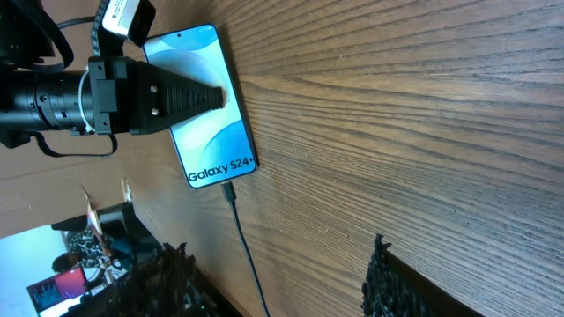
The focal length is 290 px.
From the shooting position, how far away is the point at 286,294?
33.4 centimetres

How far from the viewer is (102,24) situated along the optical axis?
0.247 m

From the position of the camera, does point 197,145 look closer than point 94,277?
Yes

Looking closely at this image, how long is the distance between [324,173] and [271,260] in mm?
155

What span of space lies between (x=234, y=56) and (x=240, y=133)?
0.080 metres

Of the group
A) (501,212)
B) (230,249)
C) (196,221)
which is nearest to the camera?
(501,212)

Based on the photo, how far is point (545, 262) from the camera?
0.143 meters

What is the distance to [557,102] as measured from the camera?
12.6 centimetres

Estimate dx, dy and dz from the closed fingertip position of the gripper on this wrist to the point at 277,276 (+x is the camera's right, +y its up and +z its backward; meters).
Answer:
(-0.003, -0.109, -0.247)

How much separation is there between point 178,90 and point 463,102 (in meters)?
0.231

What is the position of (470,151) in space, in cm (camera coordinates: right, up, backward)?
(10.5, 0.3, -15.6)

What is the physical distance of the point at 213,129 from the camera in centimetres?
29.3

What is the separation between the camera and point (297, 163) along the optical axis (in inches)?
10.41

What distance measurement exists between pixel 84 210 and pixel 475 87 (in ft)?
3.220

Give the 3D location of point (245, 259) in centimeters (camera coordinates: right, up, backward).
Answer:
(-4.7, -14.1, -39.4)

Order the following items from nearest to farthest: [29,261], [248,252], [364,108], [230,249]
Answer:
[364,108] → [248,252] → [230,249] → [29,261]

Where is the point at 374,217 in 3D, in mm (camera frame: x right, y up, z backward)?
(71, -45, -215)

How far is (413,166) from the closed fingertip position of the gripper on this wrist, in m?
0.126

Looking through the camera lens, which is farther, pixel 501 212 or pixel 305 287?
pixel 305 287

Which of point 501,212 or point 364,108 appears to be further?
point 364,108

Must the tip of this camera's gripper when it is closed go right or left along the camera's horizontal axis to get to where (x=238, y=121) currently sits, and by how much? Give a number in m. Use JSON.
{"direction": "left", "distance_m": 0.042}

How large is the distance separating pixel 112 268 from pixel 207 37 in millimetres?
3338

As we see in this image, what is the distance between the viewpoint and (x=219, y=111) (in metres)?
0.292

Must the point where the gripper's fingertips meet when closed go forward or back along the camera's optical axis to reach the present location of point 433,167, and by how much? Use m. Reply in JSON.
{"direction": "forward", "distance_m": 0.078}

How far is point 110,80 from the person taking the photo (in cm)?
23.5

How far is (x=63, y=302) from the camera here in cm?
220.7

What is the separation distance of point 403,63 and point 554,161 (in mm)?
88
